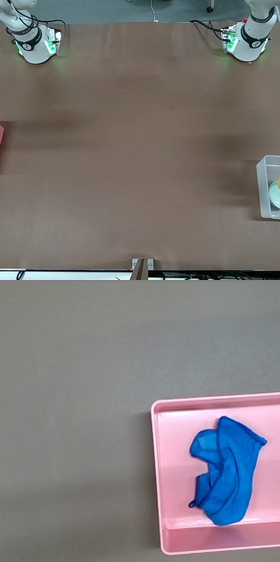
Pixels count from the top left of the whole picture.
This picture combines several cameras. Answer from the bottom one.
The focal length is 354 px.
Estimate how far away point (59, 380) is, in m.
0.620
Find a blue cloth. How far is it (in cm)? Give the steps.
Location: (225, 475)
Endpoints: (207, 516), (235, 421)
Size in the image = √((235 − 207)² + (516 − 421)²) = 99 px
Physical size ≈ 17.4 cm
Distance = focal length × physical size / size in the image = 354 × 17.4 / 99 = 62.2 cm
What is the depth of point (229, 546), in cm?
56.9
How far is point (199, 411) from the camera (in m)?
0.627
